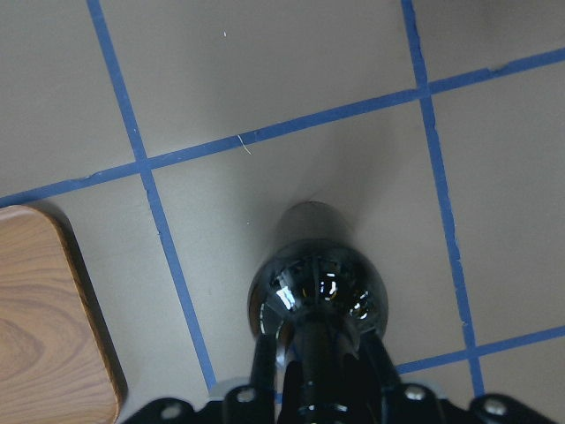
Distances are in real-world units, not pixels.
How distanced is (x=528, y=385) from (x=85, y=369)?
0.412m

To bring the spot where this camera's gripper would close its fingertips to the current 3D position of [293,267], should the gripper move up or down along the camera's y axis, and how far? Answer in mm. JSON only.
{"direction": "up", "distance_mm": 32}

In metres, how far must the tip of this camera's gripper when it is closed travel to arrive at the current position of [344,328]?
0.017

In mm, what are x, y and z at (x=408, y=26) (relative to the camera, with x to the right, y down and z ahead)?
(97, -147, 324)

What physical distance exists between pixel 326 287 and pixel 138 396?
11.30 inches

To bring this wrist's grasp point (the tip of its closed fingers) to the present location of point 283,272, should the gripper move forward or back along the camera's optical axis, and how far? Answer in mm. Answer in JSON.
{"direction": "forward", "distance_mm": 36}

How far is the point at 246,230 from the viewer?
13.96 inches

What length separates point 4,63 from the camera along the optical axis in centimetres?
33.1

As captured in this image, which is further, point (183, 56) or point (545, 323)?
point (545, 323)

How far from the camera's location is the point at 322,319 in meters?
0.168

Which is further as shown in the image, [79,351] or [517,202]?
[79,351]

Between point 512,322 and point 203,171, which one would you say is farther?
point 512,322

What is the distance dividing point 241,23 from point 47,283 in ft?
0.915

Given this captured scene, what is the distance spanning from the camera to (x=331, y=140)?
340mm

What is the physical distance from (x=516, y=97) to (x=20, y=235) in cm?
43.5

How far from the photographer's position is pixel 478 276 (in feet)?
1.184

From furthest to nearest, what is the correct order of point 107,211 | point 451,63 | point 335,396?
1. point 107,211
2. point 451,63
3. point 335,396

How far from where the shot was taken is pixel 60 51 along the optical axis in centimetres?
32.9

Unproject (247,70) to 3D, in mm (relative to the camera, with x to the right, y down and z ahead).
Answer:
(-31, -114, 331)

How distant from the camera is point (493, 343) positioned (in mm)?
372

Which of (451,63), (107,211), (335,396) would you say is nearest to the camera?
(335,396)

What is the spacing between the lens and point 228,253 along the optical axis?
35.8 cm

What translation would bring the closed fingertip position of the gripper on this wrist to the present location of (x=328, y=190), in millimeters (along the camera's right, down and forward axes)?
(24, -76, 187)

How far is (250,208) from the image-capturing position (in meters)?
0.351

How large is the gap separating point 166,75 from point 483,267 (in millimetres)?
316

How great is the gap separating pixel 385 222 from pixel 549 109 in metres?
0.162

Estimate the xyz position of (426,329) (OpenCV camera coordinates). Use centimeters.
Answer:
(12.7, 10.7, 37.0)
